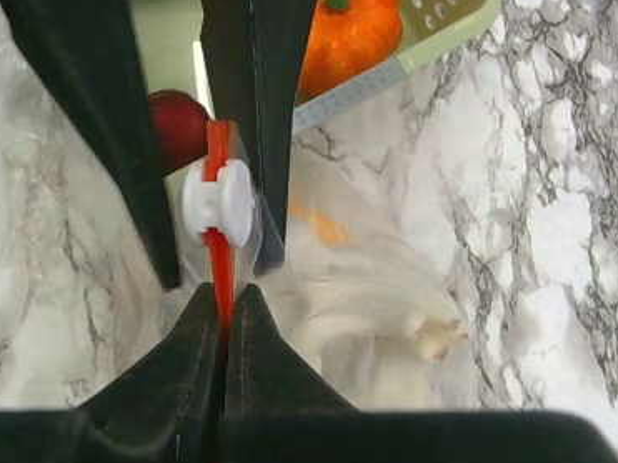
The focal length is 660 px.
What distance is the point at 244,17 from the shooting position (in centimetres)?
12.2

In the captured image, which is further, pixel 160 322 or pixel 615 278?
pixel 615 278

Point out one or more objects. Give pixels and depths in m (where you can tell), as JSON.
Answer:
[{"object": "pumpkin", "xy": [352, 17], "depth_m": 0.341}, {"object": "white slider", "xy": [220, 202], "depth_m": 0.120}, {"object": "zipper", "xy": [220, 262]}]

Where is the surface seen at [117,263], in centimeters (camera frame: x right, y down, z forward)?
(-10.9, 1.8, 36.4)

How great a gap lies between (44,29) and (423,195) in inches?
12.20

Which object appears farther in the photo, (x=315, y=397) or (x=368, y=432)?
(x=315, y=397)

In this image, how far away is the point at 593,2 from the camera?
42.5 centimetres

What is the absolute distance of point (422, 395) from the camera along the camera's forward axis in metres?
0.371

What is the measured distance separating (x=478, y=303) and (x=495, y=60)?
150 millimetres

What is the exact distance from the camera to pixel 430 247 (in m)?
0.391

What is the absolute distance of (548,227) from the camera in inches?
15.87

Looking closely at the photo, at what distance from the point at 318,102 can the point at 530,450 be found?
0.279 m

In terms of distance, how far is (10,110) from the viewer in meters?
0.364

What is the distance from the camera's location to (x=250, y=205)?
0.132 m

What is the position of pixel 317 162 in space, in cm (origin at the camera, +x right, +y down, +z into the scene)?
(0.4, -4.1, 38.5)

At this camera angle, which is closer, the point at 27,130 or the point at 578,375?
the point at 27,130

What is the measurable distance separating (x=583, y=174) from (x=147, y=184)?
13.67 inches

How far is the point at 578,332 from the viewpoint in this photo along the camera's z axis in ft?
1.307
